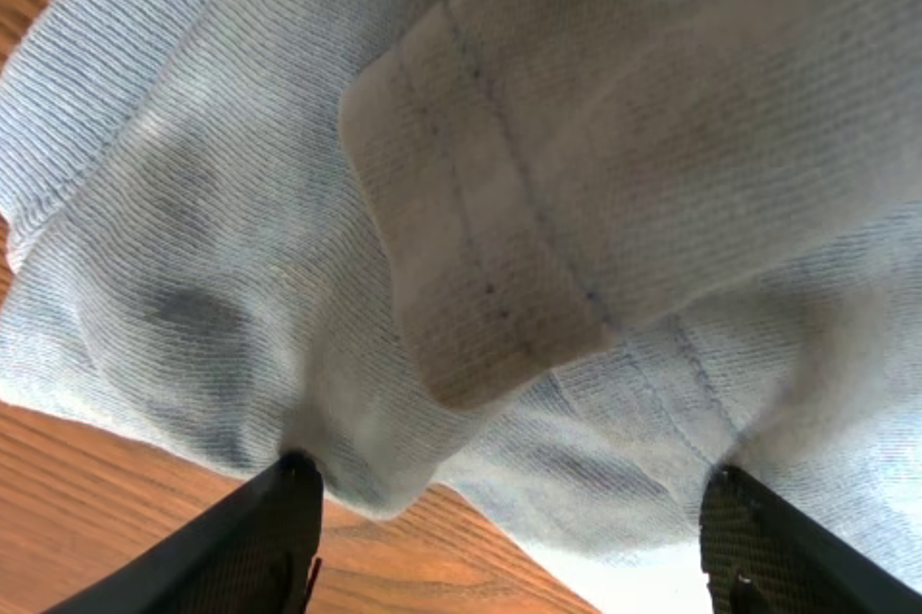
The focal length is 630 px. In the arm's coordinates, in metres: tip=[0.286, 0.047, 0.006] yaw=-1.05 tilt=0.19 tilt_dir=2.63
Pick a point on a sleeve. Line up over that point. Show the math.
Sleeve: at (665, 102)
Spot straight below the gripper: (526, 415)
Offset right in the image ≈ 0.016 m
Offset up in the image ≈ 0.056 m
Image right, in the arm's axes = (cos(yaw), sin(yaw)) = (cos(-1.05), sin(-1.05)) = (0.498, -0.867)
Image up, in the arm's axes = (-sin(yaw), cos(yaw)) = (0.867, 0.498)
Move = offset right × image right + offset up × image up = 0.016 × (0.498, -0.867) + 0.056 × (0.867, 0.498) = (0.057, 0.014) m
New position = tip + move = (0.286, 0.047) + (0.057, 0.014) = (0.343, 0.061) m
Length of the move = √(0.057² + 0.014²) = 0.059 m
Lined up to begin with (within 0.02 m)? 0.059 ≥ 0.02, so no
